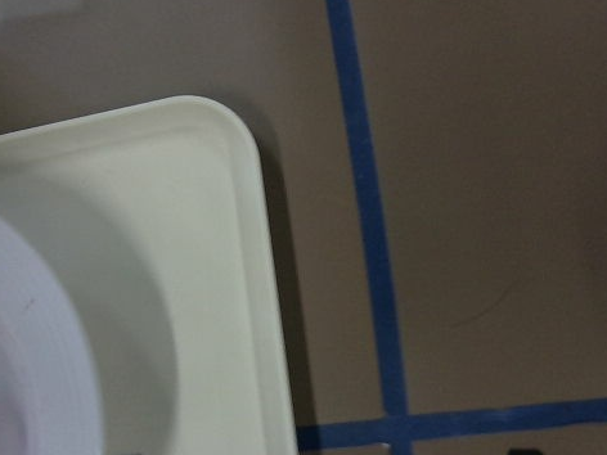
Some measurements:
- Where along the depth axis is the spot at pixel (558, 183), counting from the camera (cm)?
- Roughly 23.6 centimetres from the viewpoint.
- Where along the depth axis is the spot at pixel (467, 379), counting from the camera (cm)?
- Roughly 23.3 centimetres from the viewpoint.
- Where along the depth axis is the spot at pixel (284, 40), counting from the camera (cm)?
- Roughly 25.9 centimetres from the viewpoint.
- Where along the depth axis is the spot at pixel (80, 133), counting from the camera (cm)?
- Roughly 26.4 centimetres from the viewpoint.
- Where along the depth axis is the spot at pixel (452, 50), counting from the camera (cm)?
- Roughly 24.7 centimetres from the viewpoint.
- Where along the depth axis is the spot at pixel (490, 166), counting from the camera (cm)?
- Roughly 24.0 centimetres from the viewpoint.
